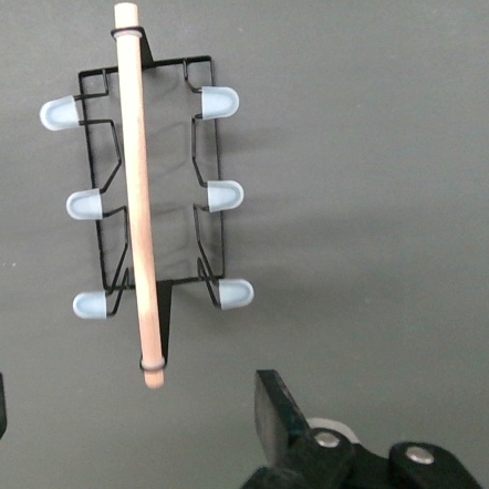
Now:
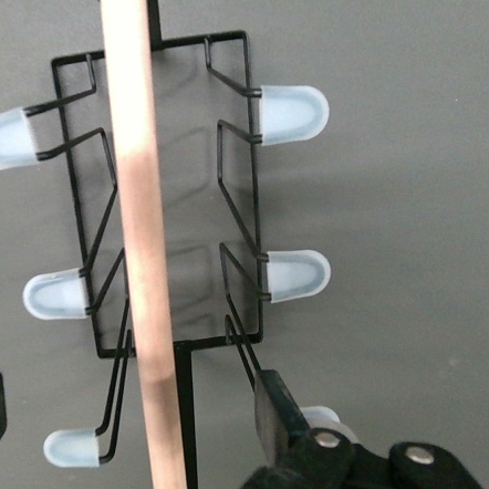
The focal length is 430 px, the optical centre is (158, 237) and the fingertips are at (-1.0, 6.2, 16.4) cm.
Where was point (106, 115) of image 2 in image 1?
[115, 112]
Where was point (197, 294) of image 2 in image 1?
[177, 244]
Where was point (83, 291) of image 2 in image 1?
[101, 203]
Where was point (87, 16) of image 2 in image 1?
[104, 43]
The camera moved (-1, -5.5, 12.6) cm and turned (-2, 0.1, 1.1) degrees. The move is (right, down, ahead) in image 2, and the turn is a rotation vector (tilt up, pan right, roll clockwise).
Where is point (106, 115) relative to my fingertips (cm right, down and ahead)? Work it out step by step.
In image 1: (115, 112)
Lens distortion: small
With the camera's turn undone = (115, 112) rotated by (2, -0.1, -1.1) degrees = (111, 96)
Disparity in y = 96 - 115 = -19 px
Pixels from centre = 96 - 237 = -141 px
Depth = (focal length × move down - pixels from centre × move ahead) / disparity = (430 × (-5.5) - (-141) × 12.6) / (-19) = (-2365 - (-1776.6)) / (-19) = -588.4 / (-19) = 31.0 cm
Right of the camera = (x - centre x) × depth / focal length = (106 - 158) × 31.0 / 430 = -3.7 cm
Down from the camera = (y - centre y) × depth / focal length = (115 - 237) × 31.0 / 430 = -8.8 cm
From the fingertips = (right, down, depth) - fingertips = (-3.7, -8.8, 31.0) - (-1.0, 6.2, 16.4) = (-2.7, -15.0, 14.6) cm
Would the fingertips close on that exact spot? no
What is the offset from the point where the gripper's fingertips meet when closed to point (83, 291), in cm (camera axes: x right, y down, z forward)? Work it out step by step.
In image 1: (101, 203)
Lens distortion: small
With the camera's turn undone = (101, 203) rotated by (2, -0.1, -1.1) degrees = (99, 189)
Disparity in y = 189 - 291 = -102 px
Pixels from centre = 189 - 237 = -48 px
Depth = (focal length × move down - pixels from centre × move ahead) / disparity = (430 × (-5.5) - (-48) × 12.6) / (-102) = (-2365 - (-604.8)) / (-102) = -1760.2 / (-102) = 17.3 cm
Right of the camera = (x - centre x) × depth / focal length = (83 - 158) × 17.3 / 430 = -3.0 cm
Down from the camera = (y - centre y) × depth / focal length = (291 - 237) × 17.3 / 430 = 2.2 cm
From the fingertips = (right, down, depth) - fingertips = (-3.0, 2.2, 17.3) - (-1.0, 6.2, 16.4) = (-2.0, -4.0, 0.9) cm
Would the fingertips close on that exact spot? no
